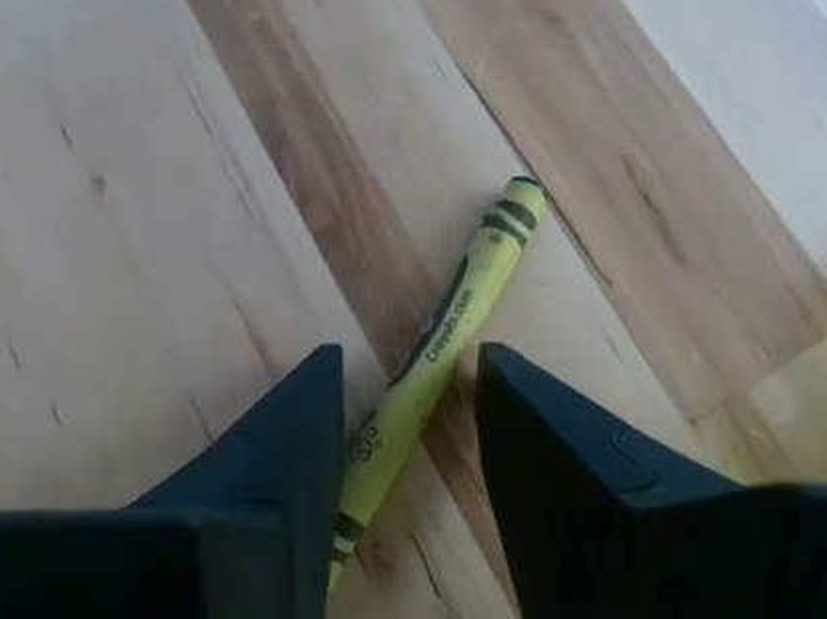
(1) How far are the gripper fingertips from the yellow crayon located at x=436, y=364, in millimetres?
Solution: The fingertips are 14 millimetres from the yellow crayon located at x=436, y=364.
